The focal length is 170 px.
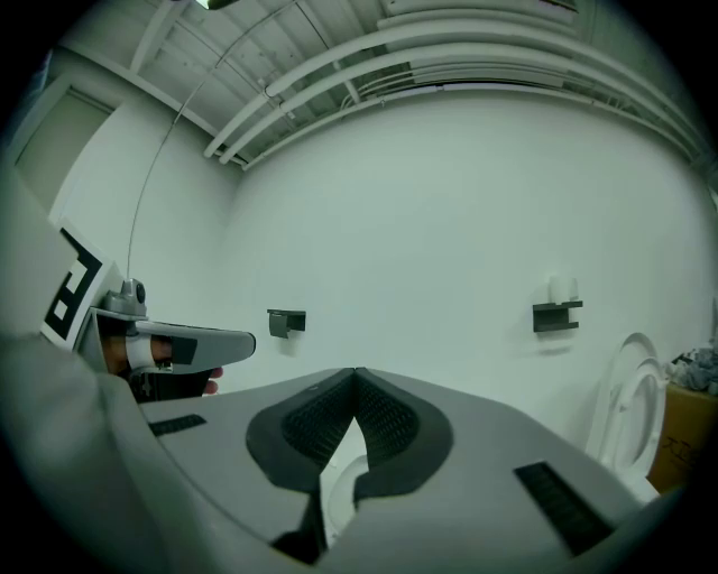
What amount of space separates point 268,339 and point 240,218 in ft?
3.72

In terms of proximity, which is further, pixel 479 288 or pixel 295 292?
pixel 295 292

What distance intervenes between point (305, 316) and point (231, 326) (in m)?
0.74

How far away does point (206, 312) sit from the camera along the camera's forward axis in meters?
1.20

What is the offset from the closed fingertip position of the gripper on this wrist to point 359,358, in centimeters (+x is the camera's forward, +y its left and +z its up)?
(55.7, -0.8, -25.0)

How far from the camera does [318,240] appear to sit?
0.85 m

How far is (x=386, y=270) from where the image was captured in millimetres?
684

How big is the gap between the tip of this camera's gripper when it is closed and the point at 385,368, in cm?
58.8

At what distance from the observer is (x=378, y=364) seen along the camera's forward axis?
2.061ft

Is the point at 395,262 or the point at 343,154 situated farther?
the point at 343,154

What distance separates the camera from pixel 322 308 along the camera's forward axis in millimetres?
771

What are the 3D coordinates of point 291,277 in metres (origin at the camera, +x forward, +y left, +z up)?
(0.885, 0.370, 0.037)

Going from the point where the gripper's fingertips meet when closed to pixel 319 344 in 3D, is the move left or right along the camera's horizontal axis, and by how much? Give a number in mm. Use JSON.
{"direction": "left", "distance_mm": 178}

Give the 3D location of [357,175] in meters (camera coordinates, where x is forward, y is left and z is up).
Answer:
(0.841, 0.010, 0.600)

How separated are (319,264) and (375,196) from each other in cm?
43.1

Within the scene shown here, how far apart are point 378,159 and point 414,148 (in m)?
0.20

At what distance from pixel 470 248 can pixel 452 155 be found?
505mm

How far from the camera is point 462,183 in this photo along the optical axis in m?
0.61

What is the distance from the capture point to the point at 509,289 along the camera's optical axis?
490 mm

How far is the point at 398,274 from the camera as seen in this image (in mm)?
663

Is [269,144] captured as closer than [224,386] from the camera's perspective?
No

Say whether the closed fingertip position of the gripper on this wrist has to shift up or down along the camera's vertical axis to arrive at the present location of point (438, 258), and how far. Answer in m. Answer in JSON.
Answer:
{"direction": "up", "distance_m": 0.153}

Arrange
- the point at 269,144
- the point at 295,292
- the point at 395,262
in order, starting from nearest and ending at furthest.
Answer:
1. the point at 395,262
2. the point at 295,292
3. the point at 269,144

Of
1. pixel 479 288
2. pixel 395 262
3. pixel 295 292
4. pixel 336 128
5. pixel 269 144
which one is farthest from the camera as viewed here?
pixel 269 144

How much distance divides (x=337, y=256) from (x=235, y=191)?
167.8 centimetres

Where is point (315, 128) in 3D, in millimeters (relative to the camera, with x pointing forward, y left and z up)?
(1143, 377, 1360)

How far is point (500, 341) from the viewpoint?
1.559 ft
